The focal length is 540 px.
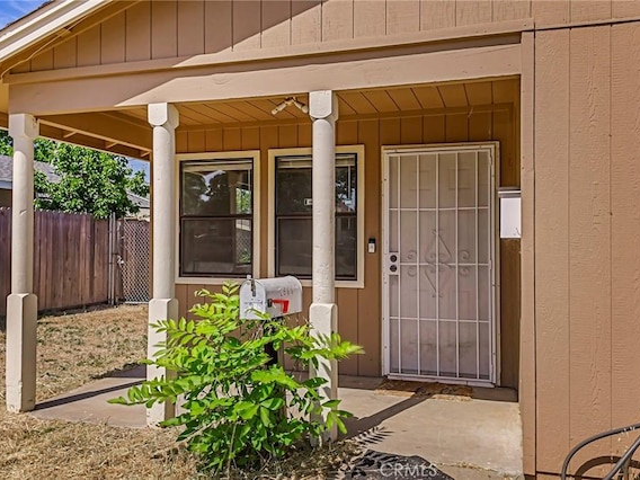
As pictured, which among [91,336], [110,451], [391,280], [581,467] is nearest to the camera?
[581,467]

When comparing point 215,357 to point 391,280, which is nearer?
point 215,357

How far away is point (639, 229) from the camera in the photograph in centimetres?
284

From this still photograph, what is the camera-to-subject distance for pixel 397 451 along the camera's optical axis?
3.29 m

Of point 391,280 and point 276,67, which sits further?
point 391,280

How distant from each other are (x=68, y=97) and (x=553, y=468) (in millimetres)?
4133

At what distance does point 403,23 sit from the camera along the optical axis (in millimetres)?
3345

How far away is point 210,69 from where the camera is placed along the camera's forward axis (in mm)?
3787

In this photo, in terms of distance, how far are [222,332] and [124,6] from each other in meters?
2.50

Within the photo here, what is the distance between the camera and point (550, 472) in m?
2.92

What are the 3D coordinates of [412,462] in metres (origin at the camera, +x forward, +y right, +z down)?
(3.11, 0.54, 1.28)

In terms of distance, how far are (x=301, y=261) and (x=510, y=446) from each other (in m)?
2.64

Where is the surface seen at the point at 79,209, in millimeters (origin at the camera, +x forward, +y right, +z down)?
(13154, -5795, -747)

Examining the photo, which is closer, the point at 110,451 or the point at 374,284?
the point at 110,451

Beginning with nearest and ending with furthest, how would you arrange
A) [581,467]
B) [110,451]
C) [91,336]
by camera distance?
1. [581,467]
2. [110,451]
3. [91,336]

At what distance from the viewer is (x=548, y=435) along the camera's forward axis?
9.65 ft

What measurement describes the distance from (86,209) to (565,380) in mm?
12605

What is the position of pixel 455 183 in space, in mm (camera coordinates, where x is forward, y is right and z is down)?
(4879, 1228, -515)

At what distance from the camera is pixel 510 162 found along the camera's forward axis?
462cm

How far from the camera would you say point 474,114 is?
15.8 feet

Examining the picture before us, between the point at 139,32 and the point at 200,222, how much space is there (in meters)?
2.23

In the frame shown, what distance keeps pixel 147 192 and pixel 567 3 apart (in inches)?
607

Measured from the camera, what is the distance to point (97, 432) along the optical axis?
3.71 meters
